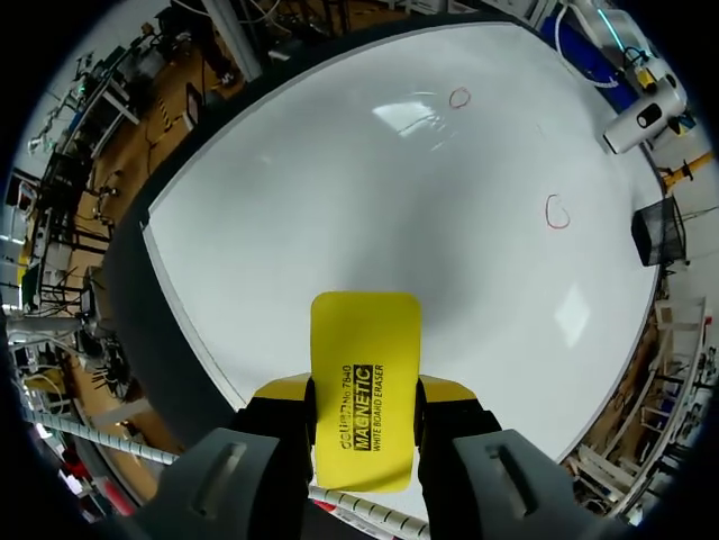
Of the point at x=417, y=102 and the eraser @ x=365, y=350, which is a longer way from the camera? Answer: The point at x=417, y=102
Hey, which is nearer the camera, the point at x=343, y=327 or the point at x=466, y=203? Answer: The point at x=343, y=327
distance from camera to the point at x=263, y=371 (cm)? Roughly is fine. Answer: 17 centimeters
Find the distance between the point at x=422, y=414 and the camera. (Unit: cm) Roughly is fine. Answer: 8 centimeters
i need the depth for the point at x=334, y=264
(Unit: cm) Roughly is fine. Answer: 18 centimeters
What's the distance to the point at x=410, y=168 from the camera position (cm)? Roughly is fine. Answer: 19 centimeters
